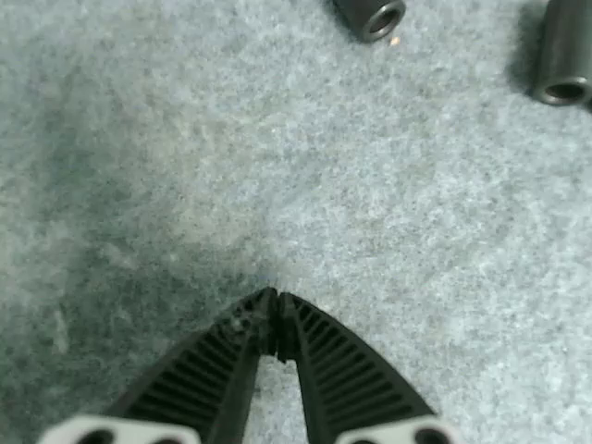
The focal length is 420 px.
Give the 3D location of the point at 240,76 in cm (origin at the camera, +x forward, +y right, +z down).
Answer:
(14.6, -2.3, -5.1)

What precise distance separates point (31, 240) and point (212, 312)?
6.5cm

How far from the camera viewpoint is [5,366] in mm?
133

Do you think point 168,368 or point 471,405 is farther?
point 471,405

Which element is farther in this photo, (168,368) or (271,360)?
(271,360)

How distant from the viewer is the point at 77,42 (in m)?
0.150

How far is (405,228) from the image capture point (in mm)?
138

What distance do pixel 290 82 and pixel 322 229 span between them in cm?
5.3

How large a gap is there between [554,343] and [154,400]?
0.393 feet

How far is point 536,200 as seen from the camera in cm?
13.8

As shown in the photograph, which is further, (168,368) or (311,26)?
(311,26)

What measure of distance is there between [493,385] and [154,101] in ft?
0.480

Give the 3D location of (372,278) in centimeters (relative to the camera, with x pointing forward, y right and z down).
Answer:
(13.7, 2.1, 1.9)

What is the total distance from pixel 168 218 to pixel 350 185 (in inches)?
2.43

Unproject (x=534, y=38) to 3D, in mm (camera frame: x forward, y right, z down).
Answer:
(146, 79, -64)

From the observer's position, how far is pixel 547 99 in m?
0.141

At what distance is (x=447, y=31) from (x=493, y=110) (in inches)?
1.27

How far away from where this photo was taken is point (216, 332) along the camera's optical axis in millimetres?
102

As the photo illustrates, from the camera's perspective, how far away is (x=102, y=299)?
136mm

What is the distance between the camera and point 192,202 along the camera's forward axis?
140mm

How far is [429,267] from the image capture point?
0.449ft
